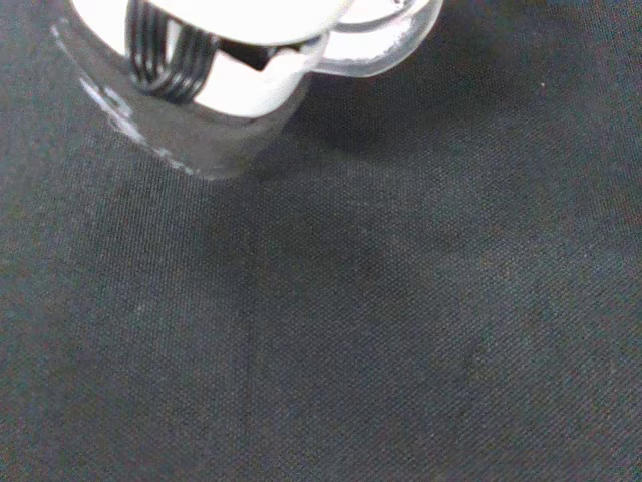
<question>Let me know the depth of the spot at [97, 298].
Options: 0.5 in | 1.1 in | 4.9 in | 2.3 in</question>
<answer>4.9 in</answer>
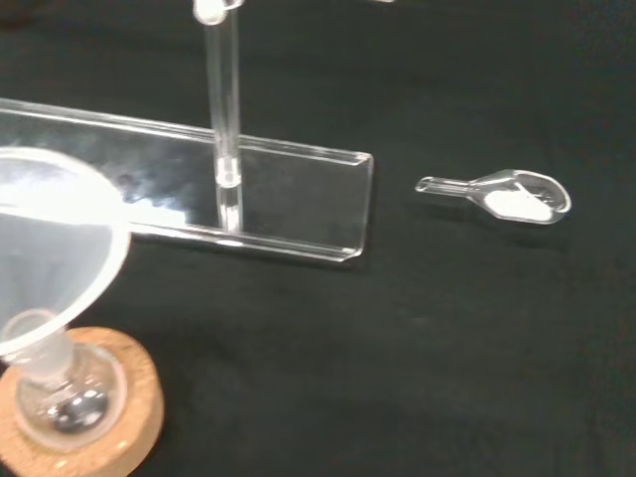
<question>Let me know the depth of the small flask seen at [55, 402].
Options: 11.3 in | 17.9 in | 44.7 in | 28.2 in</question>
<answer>11.3 in</answer>
